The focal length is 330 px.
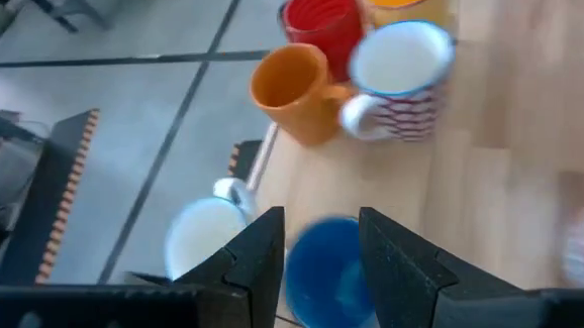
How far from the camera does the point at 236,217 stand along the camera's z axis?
282 mm

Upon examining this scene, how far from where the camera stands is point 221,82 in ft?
6.346

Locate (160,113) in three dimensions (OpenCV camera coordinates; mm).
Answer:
(-824, -316, 2051)

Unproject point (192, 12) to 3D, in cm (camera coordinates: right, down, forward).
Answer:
(-73.8, -112.4, 242.6)

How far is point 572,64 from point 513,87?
64 mm

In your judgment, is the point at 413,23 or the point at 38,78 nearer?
the point at 413,23

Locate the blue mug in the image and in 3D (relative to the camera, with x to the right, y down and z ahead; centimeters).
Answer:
[326,283], at (2.9, 9.8, 26.8)

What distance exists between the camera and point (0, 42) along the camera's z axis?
3.838m

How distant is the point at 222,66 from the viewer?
6.555 ft

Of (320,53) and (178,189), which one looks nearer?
(320,53)

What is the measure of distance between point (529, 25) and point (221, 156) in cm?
142.9

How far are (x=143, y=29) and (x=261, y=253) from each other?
298.5 cm

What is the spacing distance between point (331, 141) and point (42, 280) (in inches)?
84.14

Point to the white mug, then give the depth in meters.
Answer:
(205, 232), 0.289 meters

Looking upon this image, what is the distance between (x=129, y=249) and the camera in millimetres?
1655

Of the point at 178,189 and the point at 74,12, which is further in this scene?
the point at 74,12

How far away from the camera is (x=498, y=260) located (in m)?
0.316

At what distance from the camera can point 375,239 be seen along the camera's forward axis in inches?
3.47

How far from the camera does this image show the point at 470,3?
0.461 m

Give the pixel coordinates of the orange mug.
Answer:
[294,92]
